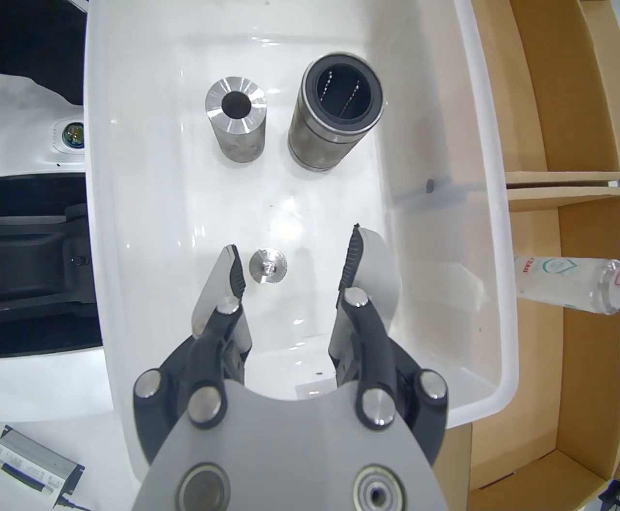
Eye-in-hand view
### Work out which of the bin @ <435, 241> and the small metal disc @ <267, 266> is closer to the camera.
the bin

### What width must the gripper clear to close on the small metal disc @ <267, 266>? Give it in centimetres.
3.1 cm

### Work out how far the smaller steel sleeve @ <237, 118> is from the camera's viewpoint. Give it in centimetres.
15.0 cm

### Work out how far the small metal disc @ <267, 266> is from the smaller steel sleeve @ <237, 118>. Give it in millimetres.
108 mm

